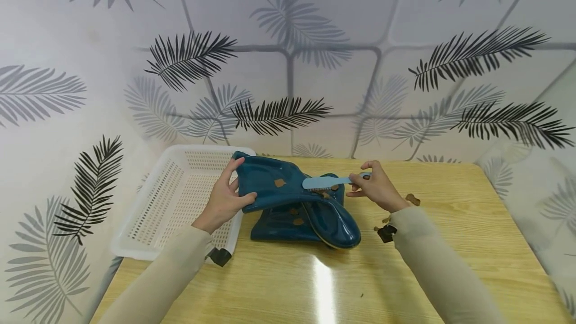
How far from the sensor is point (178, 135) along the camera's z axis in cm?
73.2

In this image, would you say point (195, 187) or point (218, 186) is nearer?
point (218, 186)

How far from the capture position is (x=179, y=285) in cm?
36.1

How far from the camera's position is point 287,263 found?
557 mm

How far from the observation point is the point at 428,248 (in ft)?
1.19

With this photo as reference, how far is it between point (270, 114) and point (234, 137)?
155 millimetres

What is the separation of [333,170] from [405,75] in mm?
357

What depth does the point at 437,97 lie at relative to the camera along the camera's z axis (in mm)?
567

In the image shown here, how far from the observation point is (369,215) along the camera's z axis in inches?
24.30

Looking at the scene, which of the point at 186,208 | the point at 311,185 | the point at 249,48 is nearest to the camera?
the point at 249,48

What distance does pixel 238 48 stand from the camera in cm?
48.9

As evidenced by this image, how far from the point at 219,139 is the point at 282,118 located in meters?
0.22

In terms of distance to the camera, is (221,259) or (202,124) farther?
(202,124)

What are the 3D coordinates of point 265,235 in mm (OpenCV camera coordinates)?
(-55, 207, 592)

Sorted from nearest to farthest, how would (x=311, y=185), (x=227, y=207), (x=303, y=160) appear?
1. (x=227, y=207)
2. (x=311, y=185)
3. (x=303, y=160)

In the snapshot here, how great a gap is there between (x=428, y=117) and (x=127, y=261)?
871 mm

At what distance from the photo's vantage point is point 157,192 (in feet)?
2.05

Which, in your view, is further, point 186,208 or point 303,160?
point 303,160

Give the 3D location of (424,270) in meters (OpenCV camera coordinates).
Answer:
(0.211, 0.183, 0.357)

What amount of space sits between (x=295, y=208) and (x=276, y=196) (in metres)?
0.18

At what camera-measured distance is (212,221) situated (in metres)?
0.40

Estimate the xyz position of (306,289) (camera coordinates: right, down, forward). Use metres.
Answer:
(0.044, 0.315, 0.519)

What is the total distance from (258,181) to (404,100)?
0.43 m
